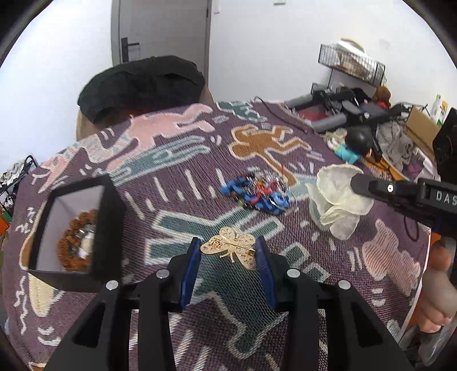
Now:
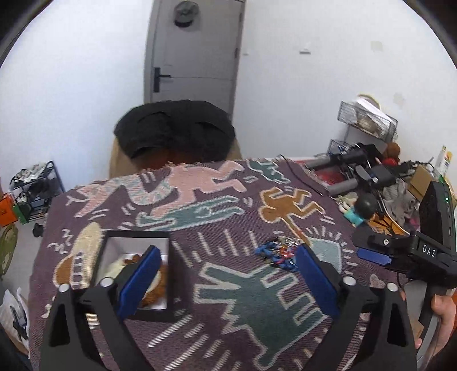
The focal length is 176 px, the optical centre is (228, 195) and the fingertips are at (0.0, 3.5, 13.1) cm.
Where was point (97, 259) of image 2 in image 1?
[41, 224]
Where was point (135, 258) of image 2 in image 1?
[81, 216]
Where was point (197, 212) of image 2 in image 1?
[155, 157]
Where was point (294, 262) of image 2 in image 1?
[275, 202]
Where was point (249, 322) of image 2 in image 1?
[216, 288]
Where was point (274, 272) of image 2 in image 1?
[250, 216]
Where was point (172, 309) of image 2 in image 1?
[119, 276]
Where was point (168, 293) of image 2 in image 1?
[98, 250]
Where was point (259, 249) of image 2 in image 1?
[227, 187]
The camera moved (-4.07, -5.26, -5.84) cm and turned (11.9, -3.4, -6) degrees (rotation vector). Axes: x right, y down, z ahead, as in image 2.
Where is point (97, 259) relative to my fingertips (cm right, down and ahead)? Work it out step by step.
In image 1: (41, 224)
Lens distortion: too large to triangulate
Estimated depth ≈ 17.7 cm
Right of the camera ≈ -17.8 cm
Down from the camera ≈ 8.7 cm
Offset = (right, down, depth) - fingertips = (-17.8, 8.7, 17.7) - (0.0, 3.5, 13.1) = (-17.8, 5.2, 4.6) cm
Would the fingertips close on that exact spot? no
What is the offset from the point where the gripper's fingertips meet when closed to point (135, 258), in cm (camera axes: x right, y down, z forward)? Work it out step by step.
In image 1: (81, 216)
Lens distortion: too large to triangulate
Estimated depth ≈ 22.9 cm
Right of the camera ≈ -14.2 cm
Down from the camera ≈ 9.6 cm
Offset = (right, down, depth) - fingertips = (-14.2, 9.6, 22.9) - (0.0, 3.5, 13.1) = (-14.2, 6.1, 9.8) cm
Would the fingertips close on that exact spot? no
